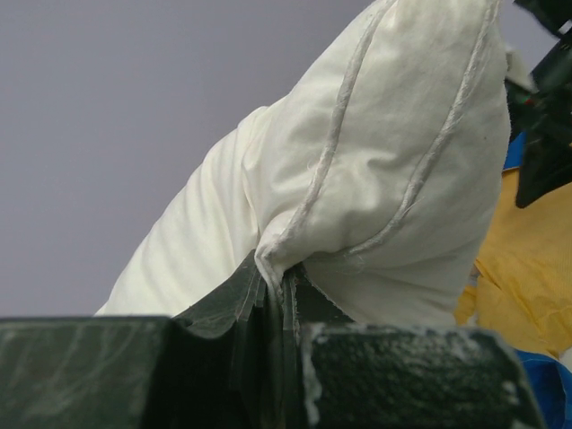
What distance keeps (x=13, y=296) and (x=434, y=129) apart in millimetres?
622

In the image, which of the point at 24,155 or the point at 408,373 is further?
the point at 24,155

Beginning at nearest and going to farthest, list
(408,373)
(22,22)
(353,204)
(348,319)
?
(408,373) → (348,319) → (353,204) → (22,22)

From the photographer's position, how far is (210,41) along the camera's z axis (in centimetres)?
55.7

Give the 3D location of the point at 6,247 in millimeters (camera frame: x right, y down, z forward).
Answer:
(-395, 46, 495)

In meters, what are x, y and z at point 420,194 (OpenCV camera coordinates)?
(0.046, -0.007, 0.118)

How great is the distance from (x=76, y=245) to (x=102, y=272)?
0.061 meters

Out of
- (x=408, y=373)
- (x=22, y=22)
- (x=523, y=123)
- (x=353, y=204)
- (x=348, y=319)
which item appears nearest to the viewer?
(x=408, y=373)

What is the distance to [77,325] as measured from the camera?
0.112 ft

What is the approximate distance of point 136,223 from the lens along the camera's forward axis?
0.577 metres

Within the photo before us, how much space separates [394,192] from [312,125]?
35 mm

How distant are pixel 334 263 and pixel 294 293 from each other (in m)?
0.034

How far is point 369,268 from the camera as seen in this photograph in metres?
0.132

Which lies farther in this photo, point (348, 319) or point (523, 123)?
point (523, 123)

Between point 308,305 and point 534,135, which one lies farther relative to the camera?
point 534,135

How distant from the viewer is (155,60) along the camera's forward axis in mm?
525

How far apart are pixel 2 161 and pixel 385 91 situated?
0.543 meters

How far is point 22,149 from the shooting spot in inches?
18.61

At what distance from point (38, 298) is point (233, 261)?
52.7 centimetres

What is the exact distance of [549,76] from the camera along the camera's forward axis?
1.066ft

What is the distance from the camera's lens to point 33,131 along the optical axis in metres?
0.474

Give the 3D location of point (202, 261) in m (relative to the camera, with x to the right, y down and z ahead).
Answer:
(-0.040, 0.022, 0.167)

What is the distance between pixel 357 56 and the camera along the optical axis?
0.356 feet
